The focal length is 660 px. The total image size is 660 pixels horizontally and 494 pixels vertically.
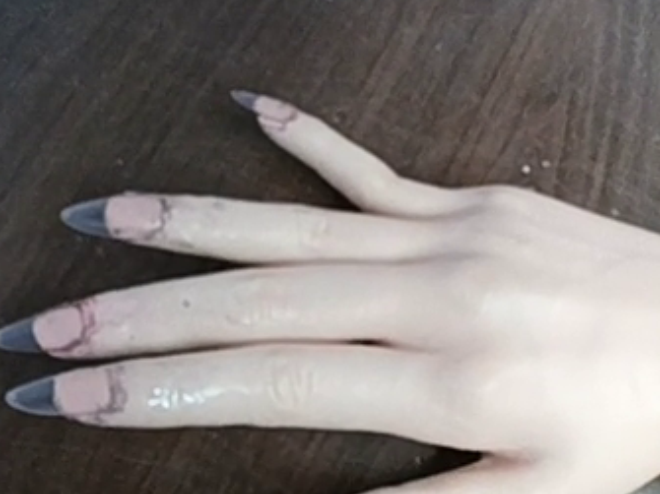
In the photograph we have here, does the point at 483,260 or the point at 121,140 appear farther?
the point at 121,140

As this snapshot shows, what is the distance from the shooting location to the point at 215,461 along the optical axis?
151 mm

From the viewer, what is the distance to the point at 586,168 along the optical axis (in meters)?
0.198

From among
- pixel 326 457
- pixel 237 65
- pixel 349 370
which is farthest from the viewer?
pixel 237 65

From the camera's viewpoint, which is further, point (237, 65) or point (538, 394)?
point (237, 65)

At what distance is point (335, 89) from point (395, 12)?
0.124 ft

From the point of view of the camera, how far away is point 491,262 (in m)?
0.147

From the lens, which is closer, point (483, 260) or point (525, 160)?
point (483, 260)

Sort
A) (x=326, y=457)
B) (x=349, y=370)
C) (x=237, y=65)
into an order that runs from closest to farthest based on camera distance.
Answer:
(x=349, y=370)
(x=326, y=457)
(x=237, y=65)

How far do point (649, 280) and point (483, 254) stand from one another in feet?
0.147

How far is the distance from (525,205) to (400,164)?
0.040 metres

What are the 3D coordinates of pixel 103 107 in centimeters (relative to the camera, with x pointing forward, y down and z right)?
(17.6, -4.0, -6.3)

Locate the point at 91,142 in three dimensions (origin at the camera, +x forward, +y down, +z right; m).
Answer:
(0.172, -0.029, -0.065)

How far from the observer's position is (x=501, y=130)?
7.73 inches

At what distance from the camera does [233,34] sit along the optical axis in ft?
0.625

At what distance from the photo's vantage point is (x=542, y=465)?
0.141 m

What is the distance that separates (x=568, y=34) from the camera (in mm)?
216

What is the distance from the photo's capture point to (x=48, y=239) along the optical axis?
0.528 ft

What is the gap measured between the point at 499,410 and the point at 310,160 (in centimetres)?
7.8

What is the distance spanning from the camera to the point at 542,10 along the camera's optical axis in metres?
0.217

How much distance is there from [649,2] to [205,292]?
8.25 inches

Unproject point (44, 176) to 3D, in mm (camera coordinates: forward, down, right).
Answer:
(166, -20, -76)

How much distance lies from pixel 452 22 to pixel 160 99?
9.7 cm
